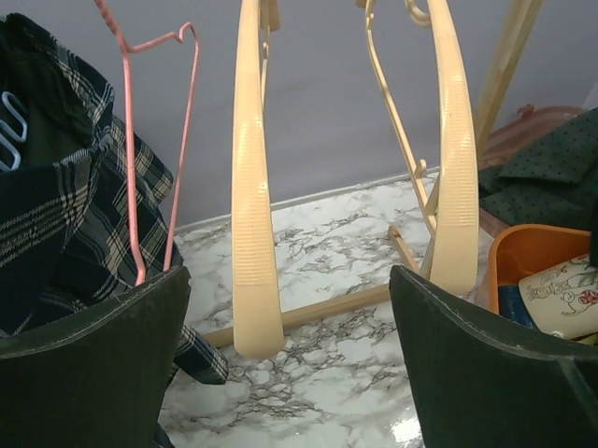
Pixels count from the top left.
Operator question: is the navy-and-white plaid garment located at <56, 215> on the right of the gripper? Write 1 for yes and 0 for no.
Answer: 0
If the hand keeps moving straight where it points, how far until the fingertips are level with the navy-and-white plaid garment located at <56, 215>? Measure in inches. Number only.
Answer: 3
